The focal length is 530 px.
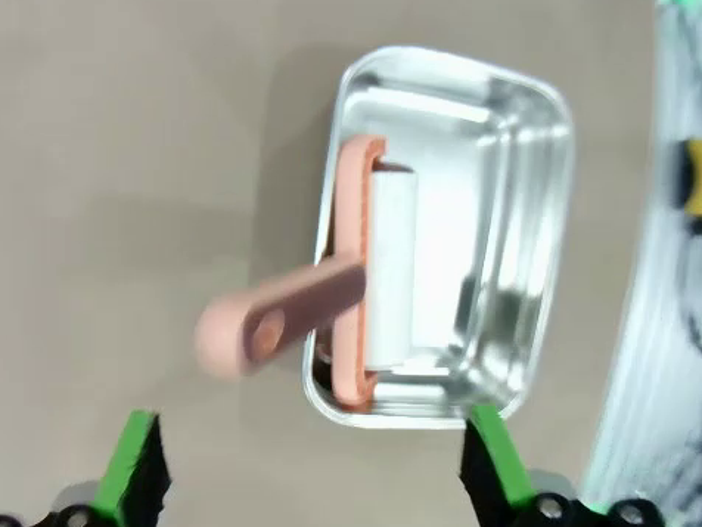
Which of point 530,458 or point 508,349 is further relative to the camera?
point 530,458

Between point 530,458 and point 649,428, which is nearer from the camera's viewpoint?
point 530,458

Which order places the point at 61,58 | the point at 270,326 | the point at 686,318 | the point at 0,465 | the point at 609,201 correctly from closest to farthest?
the point at 270,326
the point at 61,58
the point at 0,465
the point at 609,201
the point at 686,318

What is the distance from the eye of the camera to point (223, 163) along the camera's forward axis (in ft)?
0.921

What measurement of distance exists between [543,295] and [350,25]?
182 mm

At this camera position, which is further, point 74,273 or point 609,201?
point 609,201

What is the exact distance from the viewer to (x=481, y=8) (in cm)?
29.8

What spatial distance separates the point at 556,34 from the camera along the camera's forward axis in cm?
31.2

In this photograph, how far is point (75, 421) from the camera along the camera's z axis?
28.2 centimetres

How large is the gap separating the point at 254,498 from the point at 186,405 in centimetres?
7.8

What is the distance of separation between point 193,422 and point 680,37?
63.6cm

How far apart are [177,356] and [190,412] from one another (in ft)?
0.118

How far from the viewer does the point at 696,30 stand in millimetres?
509

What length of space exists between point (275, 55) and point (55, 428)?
0.837ft

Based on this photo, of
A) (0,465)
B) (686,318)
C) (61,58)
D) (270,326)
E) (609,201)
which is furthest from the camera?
(686,318)

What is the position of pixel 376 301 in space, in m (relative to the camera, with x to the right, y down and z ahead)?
(0.013, 0.019, 0.263)

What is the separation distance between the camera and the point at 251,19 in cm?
27.0

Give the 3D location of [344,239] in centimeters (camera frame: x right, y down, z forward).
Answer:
(-0.3, -1.1, 24.8)

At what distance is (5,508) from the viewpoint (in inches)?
10.91

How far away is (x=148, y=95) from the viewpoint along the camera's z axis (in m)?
0.265

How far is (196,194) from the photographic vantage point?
280 millimetres

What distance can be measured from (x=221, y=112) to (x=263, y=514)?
249 mm

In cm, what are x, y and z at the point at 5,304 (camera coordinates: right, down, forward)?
(-19.8, 2.3, 26.3)
